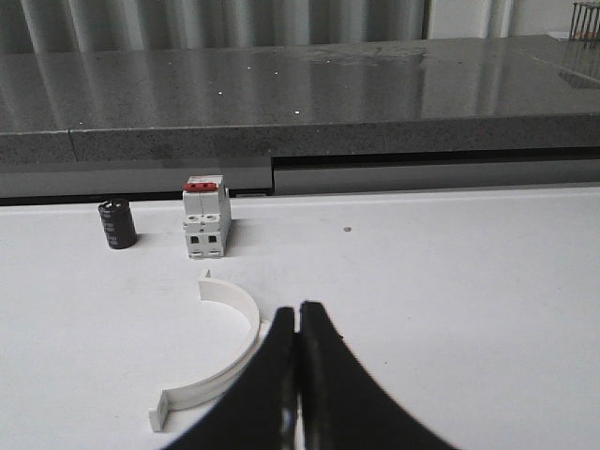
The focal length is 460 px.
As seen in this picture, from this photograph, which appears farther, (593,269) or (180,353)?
(593,269)

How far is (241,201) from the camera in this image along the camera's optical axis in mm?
577

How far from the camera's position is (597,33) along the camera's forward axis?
0.967 metres

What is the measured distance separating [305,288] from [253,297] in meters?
0.047

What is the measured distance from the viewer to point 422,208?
21.37 inches

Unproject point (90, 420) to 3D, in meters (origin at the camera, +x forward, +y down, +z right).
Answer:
(0.307, 0.136, -0.136)

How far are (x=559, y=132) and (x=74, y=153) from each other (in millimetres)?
562

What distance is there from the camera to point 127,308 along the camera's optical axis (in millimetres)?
406

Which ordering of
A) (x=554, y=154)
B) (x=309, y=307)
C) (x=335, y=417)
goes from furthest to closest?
(x=554, y=154), (x=309, y=307), (x=335, y=417)

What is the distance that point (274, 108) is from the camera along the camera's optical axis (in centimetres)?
58.6

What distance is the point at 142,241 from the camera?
50.2 cm

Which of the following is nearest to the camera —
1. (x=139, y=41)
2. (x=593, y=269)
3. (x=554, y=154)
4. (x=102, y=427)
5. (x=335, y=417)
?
(x=335, y=417)

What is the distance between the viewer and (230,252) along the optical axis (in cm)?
47.5

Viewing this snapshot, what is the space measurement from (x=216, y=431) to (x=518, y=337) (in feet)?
1.146

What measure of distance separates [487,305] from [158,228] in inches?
13.78

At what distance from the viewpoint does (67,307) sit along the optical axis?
0.411 meters

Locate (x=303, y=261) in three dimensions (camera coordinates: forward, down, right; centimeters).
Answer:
(45.8, 4.7, 0.6)

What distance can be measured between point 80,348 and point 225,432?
349mm

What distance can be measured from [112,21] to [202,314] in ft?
2.809

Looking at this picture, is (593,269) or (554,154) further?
(554,154)

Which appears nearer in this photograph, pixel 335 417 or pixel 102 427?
pixel 335 417

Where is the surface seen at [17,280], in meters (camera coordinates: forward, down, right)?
(0.457, 0.065, -0.274)

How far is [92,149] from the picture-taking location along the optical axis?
542 mm
